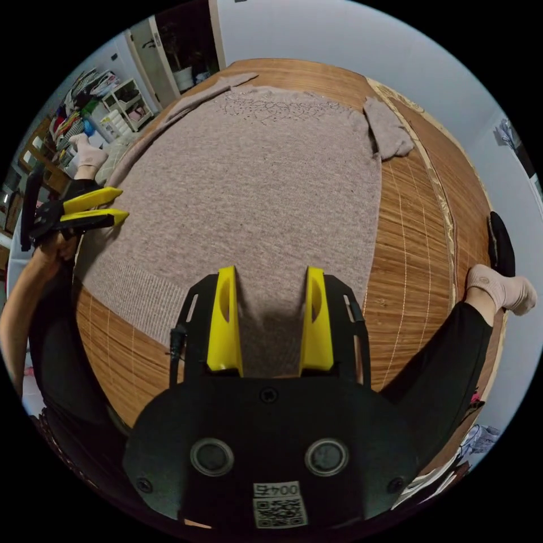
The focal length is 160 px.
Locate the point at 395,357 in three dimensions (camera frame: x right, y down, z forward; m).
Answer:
(0.180, 0.115, 0.166)

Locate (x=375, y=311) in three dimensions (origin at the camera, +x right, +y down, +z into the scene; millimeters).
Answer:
(139, 44, 177)

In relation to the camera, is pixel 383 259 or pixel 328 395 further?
pixel 383 259

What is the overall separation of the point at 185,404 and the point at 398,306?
249mm

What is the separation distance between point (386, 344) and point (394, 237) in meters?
0.152

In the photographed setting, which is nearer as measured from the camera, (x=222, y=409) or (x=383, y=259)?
(x=222, y=409)

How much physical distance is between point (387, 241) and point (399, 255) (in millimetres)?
28

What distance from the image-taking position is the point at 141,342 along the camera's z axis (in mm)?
169

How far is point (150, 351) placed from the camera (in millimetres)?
168

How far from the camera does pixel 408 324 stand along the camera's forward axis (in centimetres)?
17.1

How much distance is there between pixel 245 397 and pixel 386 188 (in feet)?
1.030

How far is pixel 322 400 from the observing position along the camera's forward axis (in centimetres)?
4.3

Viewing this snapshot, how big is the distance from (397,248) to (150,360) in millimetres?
390

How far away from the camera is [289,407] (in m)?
0.042

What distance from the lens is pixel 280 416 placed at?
0.040 meters

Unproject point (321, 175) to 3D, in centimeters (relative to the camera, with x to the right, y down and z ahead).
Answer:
(6.8, -13.4, 17.6)

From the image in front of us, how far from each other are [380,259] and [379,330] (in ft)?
0.310

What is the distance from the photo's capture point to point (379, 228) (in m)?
0.186

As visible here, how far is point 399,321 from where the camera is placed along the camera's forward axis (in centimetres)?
17.3

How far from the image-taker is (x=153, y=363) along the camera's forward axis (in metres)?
0.167

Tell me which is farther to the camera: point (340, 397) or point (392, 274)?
point (392, 274)
